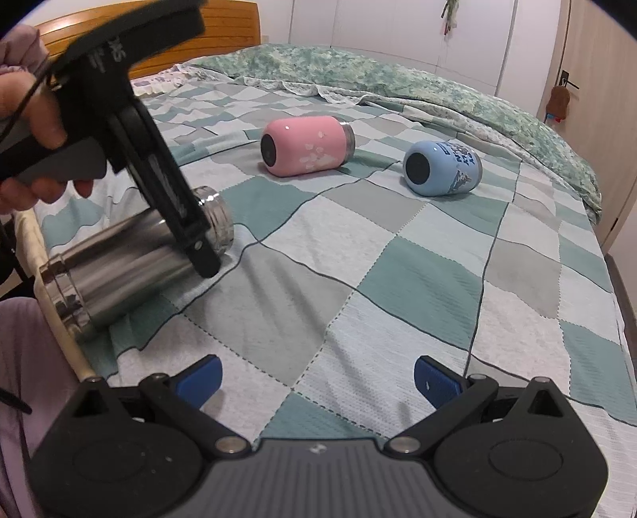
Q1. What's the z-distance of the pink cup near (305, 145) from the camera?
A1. 34.8cm.

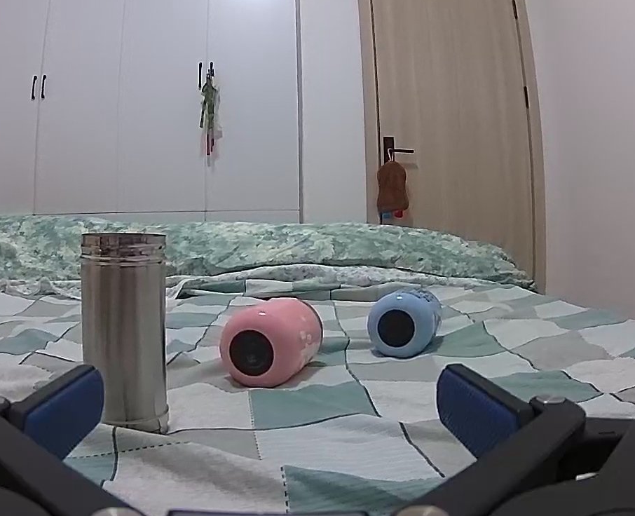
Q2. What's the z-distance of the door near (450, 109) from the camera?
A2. 248.9cm.

